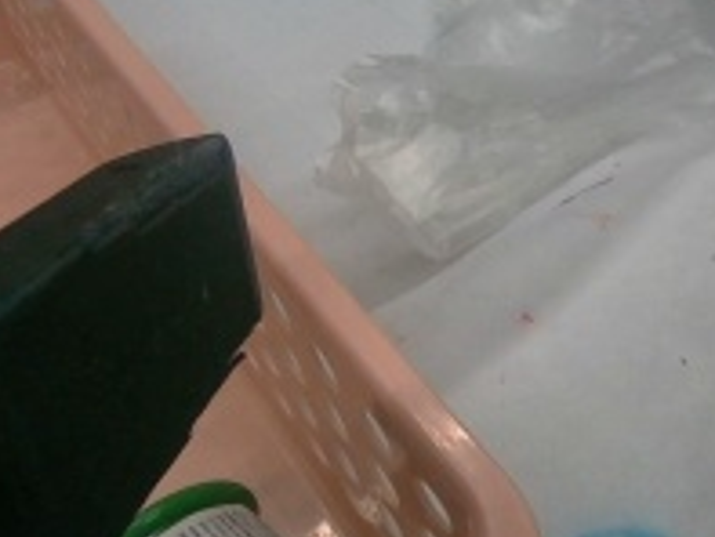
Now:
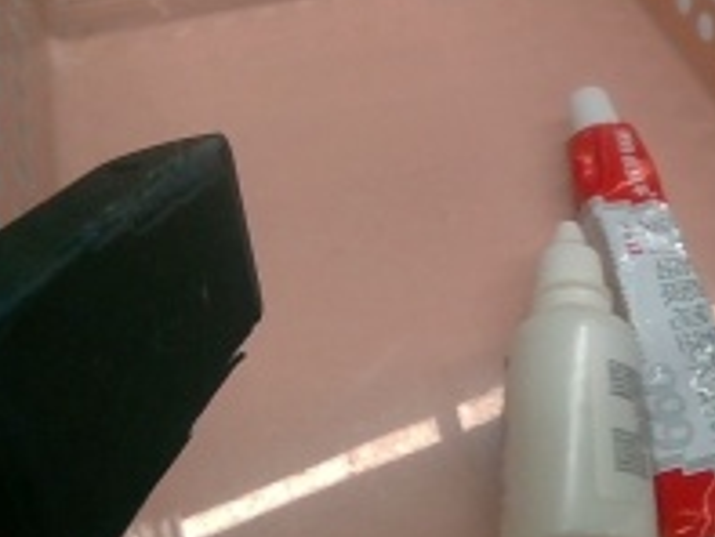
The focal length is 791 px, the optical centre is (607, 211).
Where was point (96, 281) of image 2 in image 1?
on the gripper
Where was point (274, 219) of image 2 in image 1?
out of view
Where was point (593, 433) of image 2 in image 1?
out of view
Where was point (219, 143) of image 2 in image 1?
on the gripper
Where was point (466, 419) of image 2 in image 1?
out of view
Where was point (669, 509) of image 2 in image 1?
out of view
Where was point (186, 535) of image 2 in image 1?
out of view
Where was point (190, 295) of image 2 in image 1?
on the gripper
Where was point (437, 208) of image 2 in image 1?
out of view
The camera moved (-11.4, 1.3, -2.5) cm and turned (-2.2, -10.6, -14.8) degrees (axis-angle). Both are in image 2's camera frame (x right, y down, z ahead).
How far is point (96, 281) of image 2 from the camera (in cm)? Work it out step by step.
Match in image 1: it moves with the camera, so can't triangulate
Depth: about 6.1 cm
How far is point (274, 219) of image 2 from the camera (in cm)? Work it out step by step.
Match in image 1: out of view, so can't triangulate
Depth: about 21.6 cm
